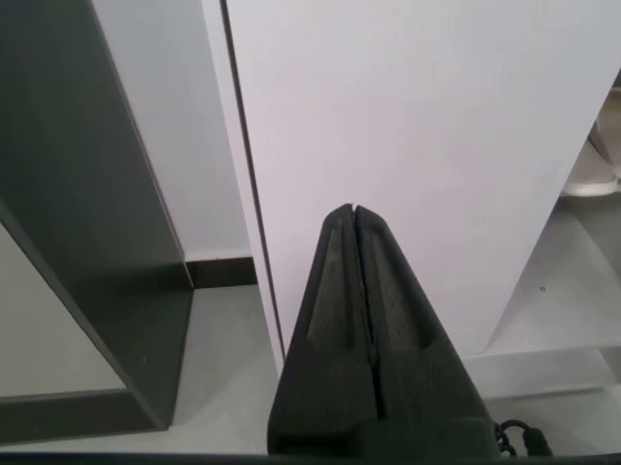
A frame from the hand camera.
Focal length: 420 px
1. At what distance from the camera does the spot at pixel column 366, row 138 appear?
Roughly 287 mm from the viewpoint.
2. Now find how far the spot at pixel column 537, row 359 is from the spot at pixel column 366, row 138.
Around 544 mm, point to point.
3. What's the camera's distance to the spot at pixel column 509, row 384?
Maybe 640 mm.
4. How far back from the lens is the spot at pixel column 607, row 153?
Roughly 444 mm.
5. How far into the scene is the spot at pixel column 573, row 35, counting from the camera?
It's roughly 249 mm from the lens.
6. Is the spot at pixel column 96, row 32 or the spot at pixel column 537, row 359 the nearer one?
The closer one is the spot at pixel column 96, row 32.
